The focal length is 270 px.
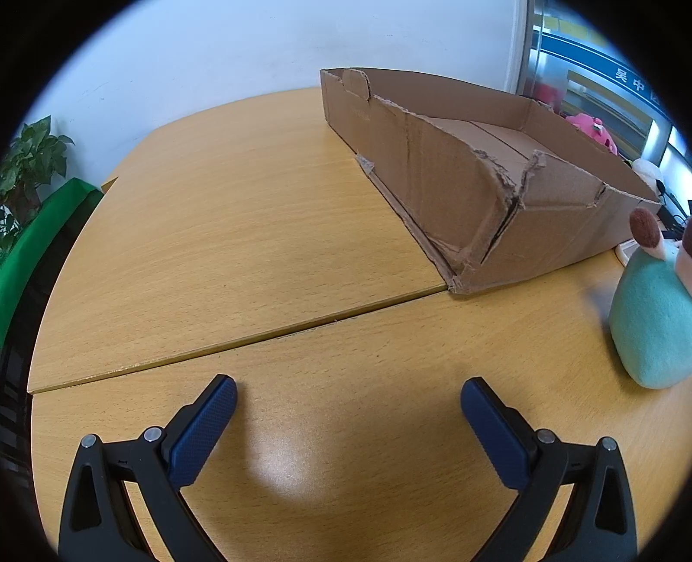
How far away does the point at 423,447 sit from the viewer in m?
0.114

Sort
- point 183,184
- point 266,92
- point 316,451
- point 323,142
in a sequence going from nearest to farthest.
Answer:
point 316,451, point 183,184, point 323,142, point 266,92

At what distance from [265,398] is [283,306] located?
0.061m

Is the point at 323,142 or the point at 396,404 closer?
the point at 396,404

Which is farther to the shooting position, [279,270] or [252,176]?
[252,176]

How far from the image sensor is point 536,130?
0.371 metres

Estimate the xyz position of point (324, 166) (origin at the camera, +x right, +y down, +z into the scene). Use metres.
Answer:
(-0.024, -0.131, 0.281)

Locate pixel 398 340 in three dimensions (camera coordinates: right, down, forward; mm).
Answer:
(31, 36, 154)

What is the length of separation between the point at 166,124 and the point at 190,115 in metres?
0.071

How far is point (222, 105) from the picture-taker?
0.538 meters

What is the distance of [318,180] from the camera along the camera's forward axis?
262 millimetres

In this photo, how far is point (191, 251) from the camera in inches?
7.87

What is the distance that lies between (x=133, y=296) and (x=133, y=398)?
0.298 ft

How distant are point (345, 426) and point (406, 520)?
6.3 centimetres

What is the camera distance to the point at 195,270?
0.614 ft

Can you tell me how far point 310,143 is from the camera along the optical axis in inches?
12.74

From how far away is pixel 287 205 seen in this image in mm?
235

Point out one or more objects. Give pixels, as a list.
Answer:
- blue sign (632, 79)
